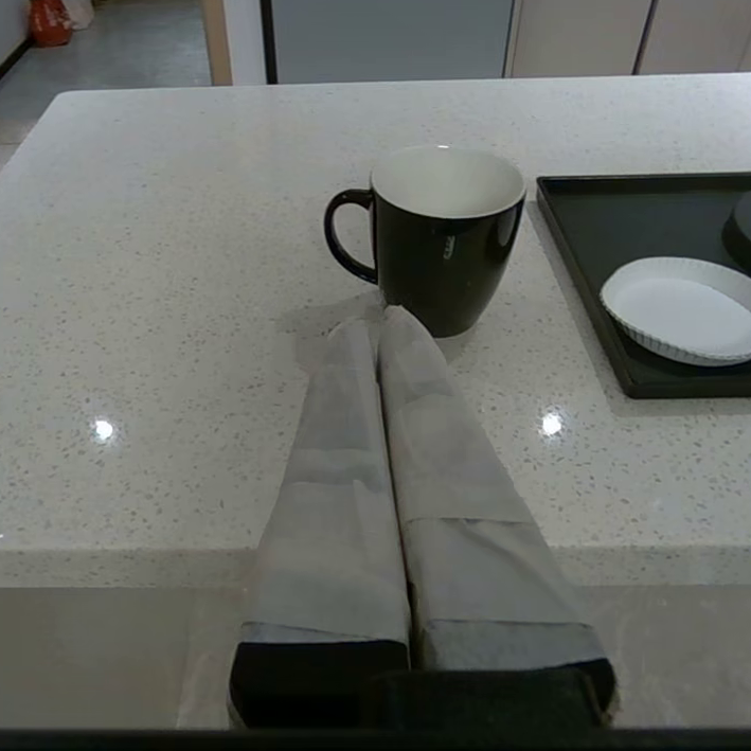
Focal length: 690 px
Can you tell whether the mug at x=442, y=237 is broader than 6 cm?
Yes
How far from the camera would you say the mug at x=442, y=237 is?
About 38.7 cm
